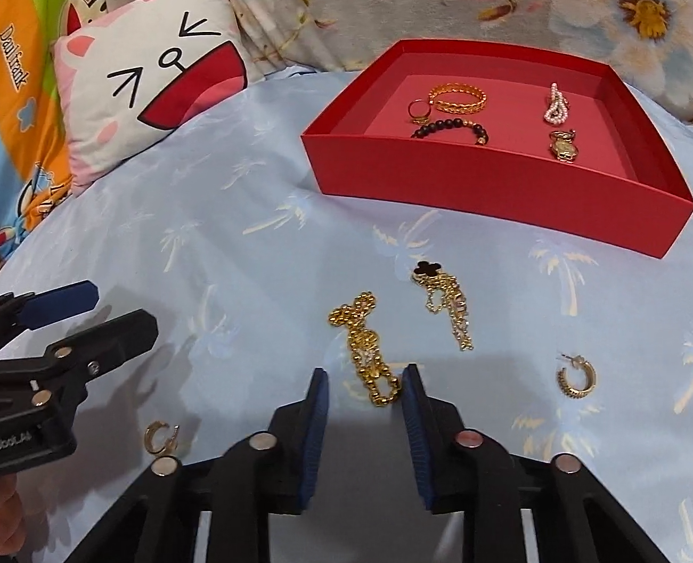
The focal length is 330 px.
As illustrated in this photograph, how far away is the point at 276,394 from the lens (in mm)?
130

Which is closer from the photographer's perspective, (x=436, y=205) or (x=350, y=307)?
(x=350, y=307)

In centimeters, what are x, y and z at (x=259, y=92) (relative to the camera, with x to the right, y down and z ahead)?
(-12.3, -26.0, 39.0)

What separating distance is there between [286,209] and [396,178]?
0.255 ft

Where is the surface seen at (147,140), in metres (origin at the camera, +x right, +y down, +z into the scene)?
(-0.311, -0.221, 0.409)

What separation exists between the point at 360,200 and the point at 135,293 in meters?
0.166

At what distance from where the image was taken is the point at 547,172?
13.9 centimetres

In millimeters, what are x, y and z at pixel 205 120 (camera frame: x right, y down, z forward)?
(-208, -236, 410)

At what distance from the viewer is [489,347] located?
5.04 inches

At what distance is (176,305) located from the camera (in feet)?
0.580

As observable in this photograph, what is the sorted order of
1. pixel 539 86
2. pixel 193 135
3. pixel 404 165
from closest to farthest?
pixel 404 165 → pixel 539 86 → pixel 193 135

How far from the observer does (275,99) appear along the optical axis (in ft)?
1.182

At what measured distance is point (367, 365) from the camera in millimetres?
133

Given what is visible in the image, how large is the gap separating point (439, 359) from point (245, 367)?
85mm

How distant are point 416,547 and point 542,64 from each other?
414mm

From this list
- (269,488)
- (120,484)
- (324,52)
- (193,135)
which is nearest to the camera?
(269,488)

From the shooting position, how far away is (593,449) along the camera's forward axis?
88 millimetres

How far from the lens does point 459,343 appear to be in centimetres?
13.2

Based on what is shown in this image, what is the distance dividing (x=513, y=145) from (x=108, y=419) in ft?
1.071

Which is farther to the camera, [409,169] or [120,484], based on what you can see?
[409,169]

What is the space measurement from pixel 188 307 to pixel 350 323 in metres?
0.096

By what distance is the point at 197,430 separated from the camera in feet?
0.404

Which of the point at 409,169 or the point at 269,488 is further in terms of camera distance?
the point at 409,169
